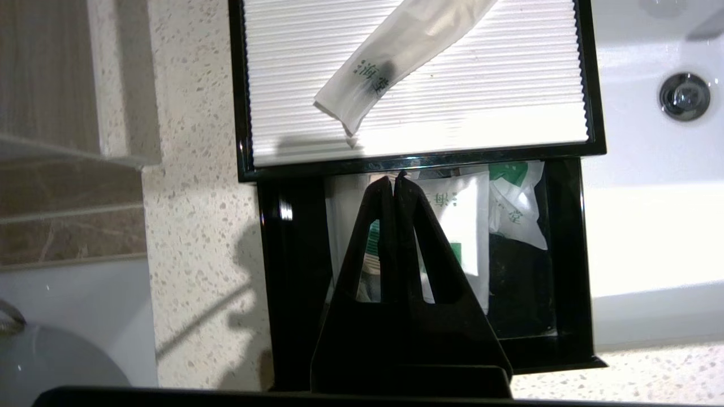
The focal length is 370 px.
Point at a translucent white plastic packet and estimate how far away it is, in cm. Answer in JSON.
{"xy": [426, 24], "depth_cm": 22.4}
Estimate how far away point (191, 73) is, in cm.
28.9
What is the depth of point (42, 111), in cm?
20.9
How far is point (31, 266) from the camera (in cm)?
55.3
